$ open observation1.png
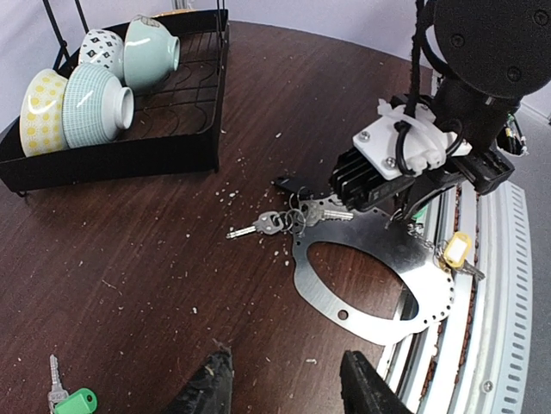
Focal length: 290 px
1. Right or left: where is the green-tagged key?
Left.
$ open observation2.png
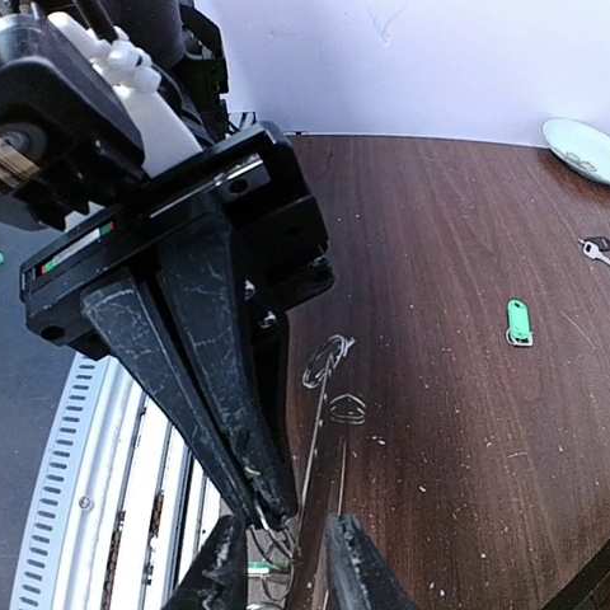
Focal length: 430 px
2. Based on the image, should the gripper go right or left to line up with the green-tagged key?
Right.
